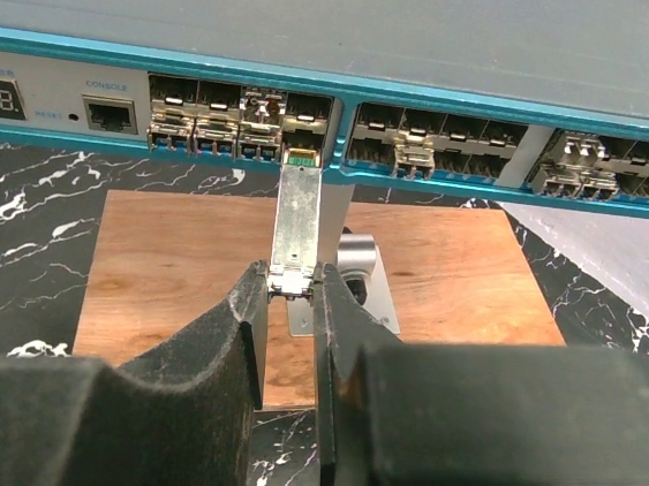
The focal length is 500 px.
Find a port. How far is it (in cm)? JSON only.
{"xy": [107, 111], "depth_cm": 16.4}
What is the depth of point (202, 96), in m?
0.161
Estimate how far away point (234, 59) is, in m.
0.149
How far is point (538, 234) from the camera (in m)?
0.590
